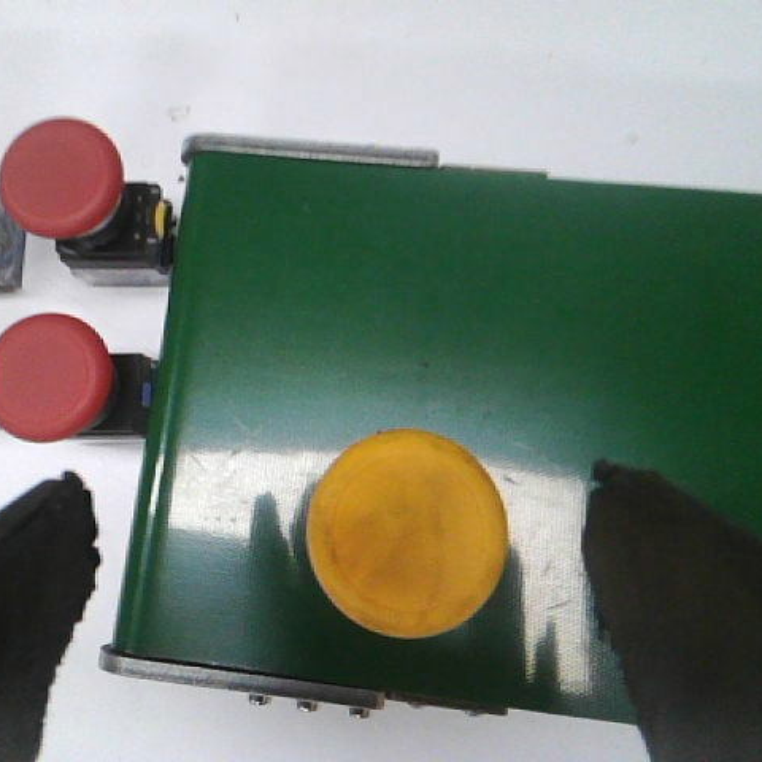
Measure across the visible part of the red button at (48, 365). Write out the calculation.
Real span ≈ 3.7 cm
Endpoints: (48, 315), (48, 440)
Span in pixels = 440 - 315 = 125 px
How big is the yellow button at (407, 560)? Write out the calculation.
Real span ≈ 4.1 cm
Endpoints: (407, 429), (407, 637)
Span in pixels = 637 - 429 = 208 px
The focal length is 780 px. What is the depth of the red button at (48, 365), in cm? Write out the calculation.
Depth = focal length * real span / span in pixels = 780 * 3.7 / 125 = 23.1 cm
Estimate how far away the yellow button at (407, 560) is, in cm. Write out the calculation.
Depth = focal length * real span / span in pixels = 780 * 4.1 / 208 = 15.4 cm
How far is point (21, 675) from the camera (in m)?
0.090
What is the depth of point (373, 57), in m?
0.323
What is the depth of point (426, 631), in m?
0.153
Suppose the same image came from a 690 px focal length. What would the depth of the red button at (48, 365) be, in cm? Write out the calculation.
Depth = focal length * real span / span in pixels = 690 * 3.7 / 125 = 20.4 cm
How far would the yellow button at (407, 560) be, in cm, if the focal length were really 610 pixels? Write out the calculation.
Depth = focal length * real span / span in pixels = 610 * 4.1 / 208 = 12.0 cm
